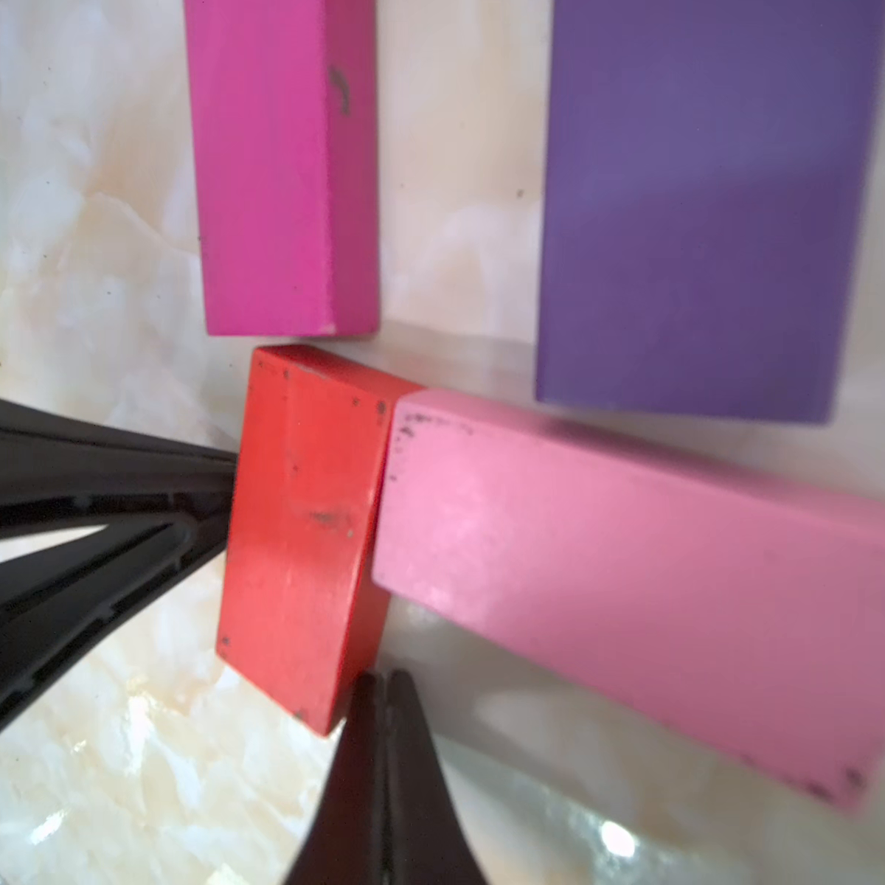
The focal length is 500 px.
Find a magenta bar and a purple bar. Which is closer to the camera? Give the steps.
Magenta bar: at (285, 168), depth ≈ 7.7 cm
Purple bar: at (698, 207), depth ≈ 5.2 cm
Comparison: 5.2 < 7.7
Closer: purple bar
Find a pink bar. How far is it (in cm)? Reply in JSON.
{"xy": [644, 574], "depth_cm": 5.9}
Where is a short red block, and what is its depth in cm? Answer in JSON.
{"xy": [307, 521], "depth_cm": 8.4}
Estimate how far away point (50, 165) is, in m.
0.14
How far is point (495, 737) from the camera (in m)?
0.09
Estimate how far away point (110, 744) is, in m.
0.16
